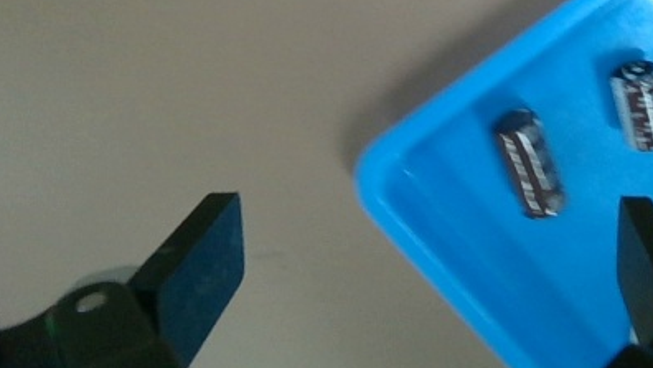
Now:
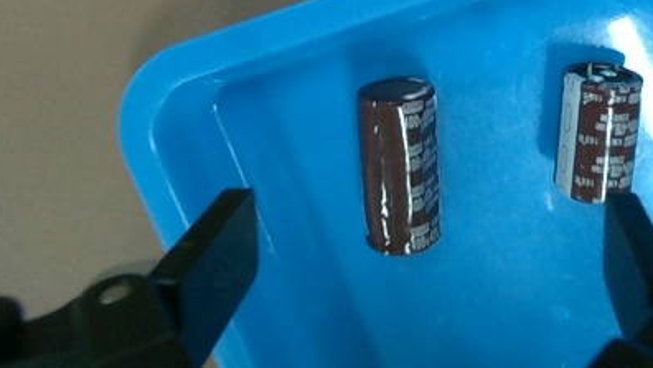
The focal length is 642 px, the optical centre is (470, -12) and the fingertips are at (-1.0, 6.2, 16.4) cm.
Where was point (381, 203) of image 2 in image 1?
[525, 190]
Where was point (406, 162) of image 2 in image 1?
[533, 162]
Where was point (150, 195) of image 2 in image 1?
[390, 231]
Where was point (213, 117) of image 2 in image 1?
[406, 174]
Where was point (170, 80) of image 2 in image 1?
[377, 161]
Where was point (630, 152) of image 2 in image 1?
out of view
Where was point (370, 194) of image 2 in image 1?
[517, 187]
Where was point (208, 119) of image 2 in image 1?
[404, 176]
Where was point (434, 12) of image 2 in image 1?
[519, 67]
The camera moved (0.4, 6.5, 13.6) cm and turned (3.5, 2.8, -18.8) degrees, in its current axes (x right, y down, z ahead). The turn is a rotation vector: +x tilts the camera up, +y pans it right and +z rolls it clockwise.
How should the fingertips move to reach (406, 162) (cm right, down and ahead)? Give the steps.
Same point in image 1: (533, 162)
Lens distortion: small
Corrected for the turn = (533, 162) rotated by (-3.5, -2.8, 18.8) degrees = (436, 210)
Shift in y = 210 - 162 = 48 px
Pixels from centre = 210 - (-12) = 222 px
Depth = (focal length * move down - pixels from centre * move ahead) / shift = (642 * 6.5 - 222 * 13.6) / 48 = (4173 - 3019.2) / 48 = 1153.8 / 48 = 24.0 cm
Right of the camera = (x - centre x) * depth / focal length = (406 - 470) * 24.0 / 642 = -2.4 cm
Down from the camera = (y - centre y) * depth / focal length = (162 - (-12)) * 24.0 / 642 = 6.5 cm
From the fingertips = (right, down, depth) - fingertips = (-2.4, 6.5, 24.0) - (-1.0, 6.2, 16.4) = (-1.4, 0.3, 7.6) cm
Between the fingers? no
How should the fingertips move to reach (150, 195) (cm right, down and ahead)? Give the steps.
Same point in image 1: (390, 231)
Lens distortion: small
Corrected for the turn = (390, 231) rotated by (-3.5, -2.8, 18.8) degrees = (273, 233)
Shift in x = 273 - 150 = 123 px
Pixels from centre = 273 - 470 = -197 px
Depth = (focal length * move right - pixels from centre * move ahead) / shift = (642 * 0.4 - (-197) * 13.6) / 123 = (256.8 - (-2679.2)) / 123 = 2936 / 123 = 23.9 cm
Right of the camera = (x - centre x) * depth / focal length = (150 - 470) * 23.9 / 642 = -11.9 cm
Down from the camera = (y - centre y) * depth / focal length = (195 - (-12)) * 23.9 / 642 = 7.7 cm
From the fingertips = (right, down, depth) - fingertips = (-11.9, 7.7, 23.9) - (-1.0, 6.2, 16.4) = (-10.9, 1.5, 7.5) cm
Between the fingers? no
